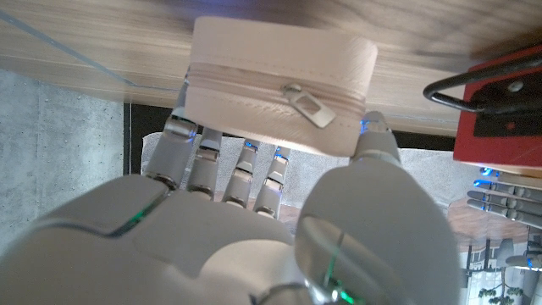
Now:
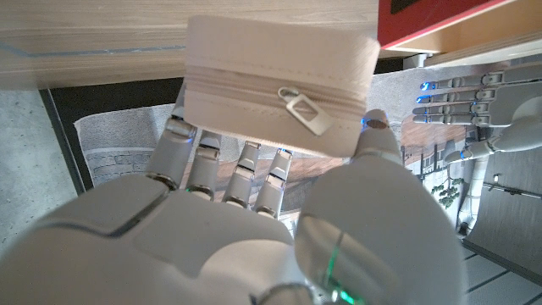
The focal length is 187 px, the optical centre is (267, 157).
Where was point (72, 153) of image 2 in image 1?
[130, 157]
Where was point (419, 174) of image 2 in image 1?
[464, 267]
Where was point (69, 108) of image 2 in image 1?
[140, 122]
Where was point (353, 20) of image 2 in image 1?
[415, 107]
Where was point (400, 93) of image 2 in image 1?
[449, 174]
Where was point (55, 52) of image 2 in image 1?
[153, 87]
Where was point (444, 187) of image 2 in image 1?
[496, 293]
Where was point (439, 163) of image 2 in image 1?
[491, 262]
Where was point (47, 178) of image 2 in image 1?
[104, 174]
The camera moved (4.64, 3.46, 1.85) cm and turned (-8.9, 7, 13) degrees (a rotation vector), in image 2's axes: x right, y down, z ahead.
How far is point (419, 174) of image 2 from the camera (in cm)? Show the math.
Same point in image 1: (464, 267)
Lens distortion: small, but non-square pixels can throw off triangulation
Estimated depth ~ 85.4 cm
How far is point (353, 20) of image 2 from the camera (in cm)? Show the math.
Same point in image 1: (415, 107)
Lens distortion: small, but non-square pixels can throw off triangulation
Estimated depth ~ 35.0 cm
